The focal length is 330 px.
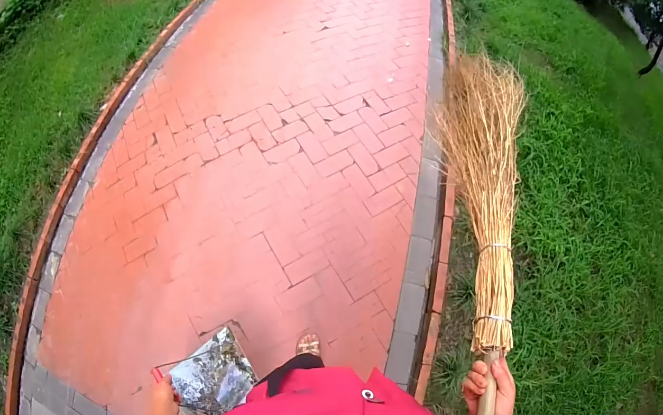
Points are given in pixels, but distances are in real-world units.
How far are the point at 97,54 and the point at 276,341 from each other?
88.74 inches

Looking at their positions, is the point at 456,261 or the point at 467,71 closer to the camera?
the point at 467,71

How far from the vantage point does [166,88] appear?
1712 millimetres

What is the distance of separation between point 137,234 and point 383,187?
1219mm

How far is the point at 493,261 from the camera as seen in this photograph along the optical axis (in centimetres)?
51.3

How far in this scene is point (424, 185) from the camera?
1601mm

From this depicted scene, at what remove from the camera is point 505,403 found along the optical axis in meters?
0.352

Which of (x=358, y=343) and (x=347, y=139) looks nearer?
(x=358, y=343)

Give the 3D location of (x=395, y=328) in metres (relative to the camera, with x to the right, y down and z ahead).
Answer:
(0.275, 0.517, 1.313)

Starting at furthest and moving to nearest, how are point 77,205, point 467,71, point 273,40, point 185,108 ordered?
point 273,40
point 185,108
point 77,205
point 467,71

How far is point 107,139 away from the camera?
1545 millimetres

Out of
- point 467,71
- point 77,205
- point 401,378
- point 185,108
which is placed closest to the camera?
point 467,71

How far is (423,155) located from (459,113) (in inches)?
33.44

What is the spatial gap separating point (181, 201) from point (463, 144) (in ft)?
4.152

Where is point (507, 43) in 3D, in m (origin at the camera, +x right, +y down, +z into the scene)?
(1.305, -1.242, 1.956)

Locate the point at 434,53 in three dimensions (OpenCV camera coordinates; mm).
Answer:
(727, -1099, 2054)

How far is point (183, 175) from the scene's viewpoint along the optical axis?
59.31 inches

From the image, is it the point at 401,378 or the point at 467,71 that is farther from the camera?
the point at 401,378

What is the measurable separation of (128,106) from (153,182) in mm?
624

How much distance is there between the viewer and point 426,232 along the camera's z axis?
1506 millimetres

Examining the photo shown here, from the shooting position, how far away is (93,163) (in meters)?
1.455

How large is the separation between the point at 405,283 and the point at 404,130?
0.838m

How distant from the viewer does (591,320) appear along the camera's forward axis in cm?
112.4
